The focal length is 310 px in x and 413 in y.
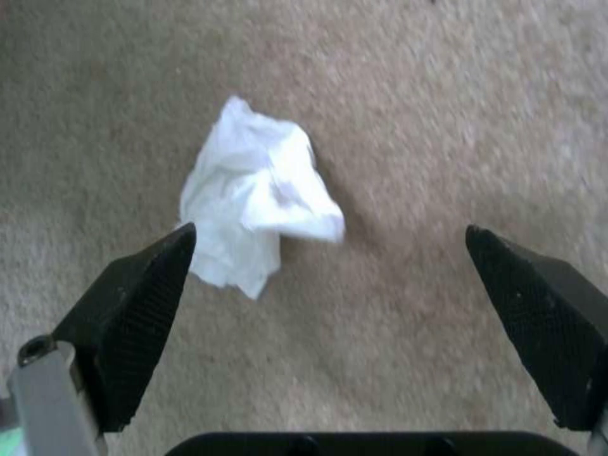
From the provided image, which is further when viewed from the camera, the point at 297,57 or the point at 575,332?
the point at 297,57

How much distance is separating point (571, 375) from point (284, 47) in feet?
0.553

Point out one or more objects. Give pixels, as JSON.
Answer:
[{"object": "white tissue", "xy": [259, 196]}]

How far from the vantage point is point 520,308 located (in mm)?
90

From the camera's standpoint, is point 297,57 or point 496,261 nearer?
point 496,261

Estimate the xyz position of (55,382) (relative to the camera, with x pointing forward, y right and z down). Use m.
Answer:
(0.060, -0.049, 0.023)

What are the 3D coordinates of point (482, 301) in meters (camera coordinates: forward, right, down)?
(0.148, 0.086, 0.027)

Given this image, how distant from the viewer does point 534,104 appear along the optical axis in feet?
0.513

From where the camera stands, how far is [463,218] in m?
0.160

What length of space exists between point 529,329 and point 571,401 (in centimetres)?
1.6

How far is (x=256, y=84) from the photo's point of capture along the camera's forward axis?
0.184 m

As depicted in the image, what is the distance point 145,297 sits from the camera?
0.272 ft

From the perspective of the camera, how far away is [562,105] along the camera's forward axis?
0.504 feet

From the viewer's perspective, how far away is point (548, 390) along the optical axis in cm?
8.1

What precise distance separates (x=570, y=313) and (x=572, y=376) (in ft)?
0.038

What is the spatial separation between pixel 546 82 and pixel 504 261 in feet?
0.346

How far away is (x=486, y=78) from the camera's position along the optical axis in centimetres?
16.0
